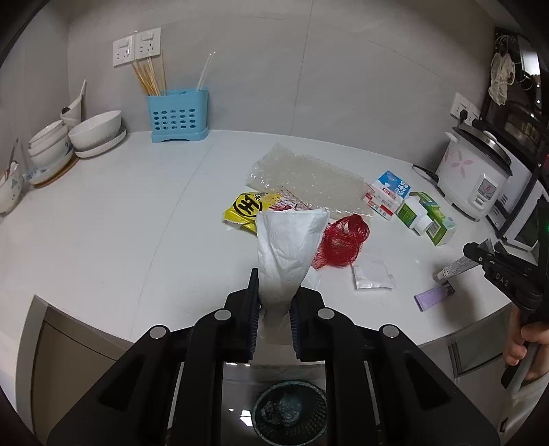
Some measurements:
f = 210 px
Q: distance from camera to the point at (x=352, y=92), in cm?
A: 46.1 cm
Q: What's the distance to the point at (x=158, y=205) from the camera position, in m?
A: 0.307 m
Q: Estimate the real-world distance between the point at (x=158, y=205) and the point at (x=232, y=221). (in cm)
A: 14.0 cm
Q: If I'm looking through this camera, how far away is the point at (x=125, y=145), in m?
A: 0.464 m
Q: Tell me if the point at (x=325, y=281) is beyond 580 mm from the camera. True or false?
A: false
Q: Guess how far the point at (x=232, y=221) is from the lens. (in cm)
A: 27.4 cm
